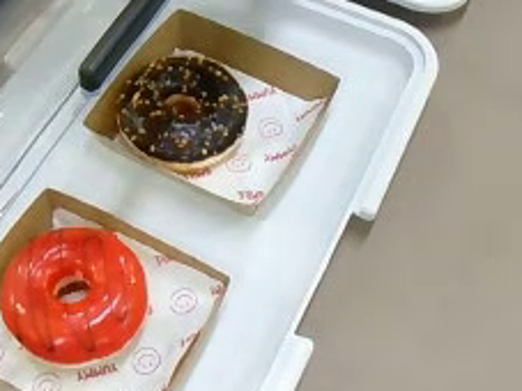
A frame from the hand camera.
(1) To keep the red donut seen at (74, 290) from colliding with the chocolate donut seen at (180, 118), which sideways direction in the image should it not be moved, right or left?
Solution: right
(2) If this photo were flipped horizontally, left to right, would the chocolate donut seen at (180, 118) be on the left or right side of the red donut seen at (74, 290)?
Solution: left
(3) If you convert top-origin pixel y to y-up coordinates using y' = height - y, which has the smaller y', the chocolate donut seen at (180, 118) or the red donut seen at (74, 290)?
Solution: the red donut
